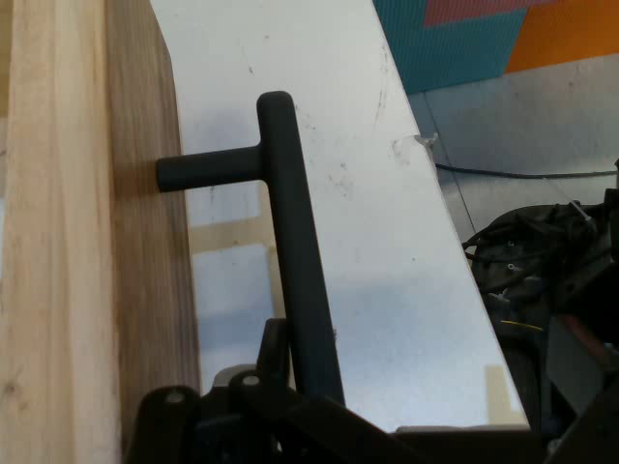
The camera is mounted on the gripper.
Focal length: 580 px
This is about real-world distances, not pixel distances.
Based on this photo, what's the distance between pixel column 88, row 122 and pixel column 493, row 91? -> 93 centimetres
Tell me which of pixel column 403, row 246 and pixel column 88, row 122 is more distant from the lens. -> pixel column 403, row 246
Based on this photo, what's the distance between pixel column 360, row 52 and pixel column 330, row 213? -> 10 centimetres
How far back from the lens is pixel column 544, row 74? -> 99 centimetres
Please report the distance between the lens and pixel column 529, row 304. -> 67 centimetres
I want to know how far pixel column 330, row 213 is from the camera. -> 28 centimetres
